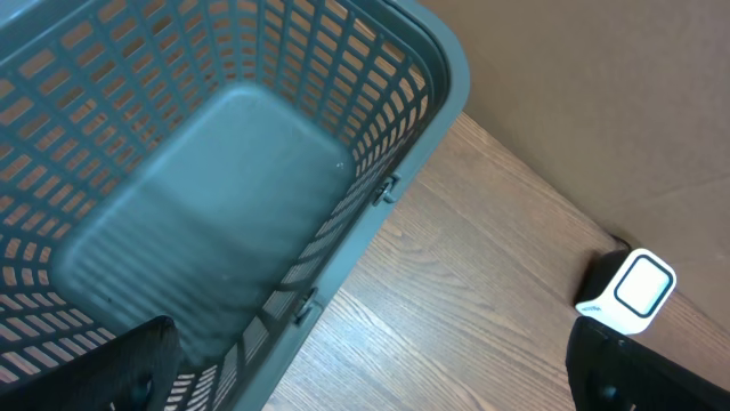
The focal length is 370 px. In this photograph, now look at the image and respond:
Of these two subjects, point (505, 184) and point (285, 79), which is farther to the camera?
point (505, 184)

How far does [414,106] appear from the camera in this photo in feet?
1.22

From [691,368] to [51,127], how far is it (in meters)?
0.97

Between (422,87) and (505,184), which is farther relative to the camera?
(505,184)

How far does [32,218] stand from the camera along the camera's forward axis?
0.37 m

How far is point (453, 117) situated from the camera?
308 mm

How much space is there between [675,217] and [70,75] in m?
0.78

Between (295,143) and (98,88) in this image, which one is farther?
(295,143)

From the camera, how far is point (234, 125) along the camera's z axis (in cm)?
52.6

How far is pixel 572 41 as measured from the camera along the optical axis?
47.8 centimetres

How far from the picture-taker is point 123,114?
39.4 centimetres

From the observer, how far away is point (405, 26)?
0.34 m

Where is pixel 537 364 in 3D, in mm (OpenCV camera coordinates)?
(266, 244, 572)

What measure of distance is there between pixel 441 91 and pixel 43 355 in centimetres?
39.5

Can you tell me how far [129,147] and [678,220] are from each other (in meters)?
0.78

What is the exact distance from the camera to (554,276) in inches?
24.44

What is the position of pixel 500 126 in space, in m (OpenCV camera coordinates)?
(0.235, -0.144, 0.654)

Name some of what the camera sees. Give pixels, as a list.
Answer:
- grey plastic mesh basket (434, 69)
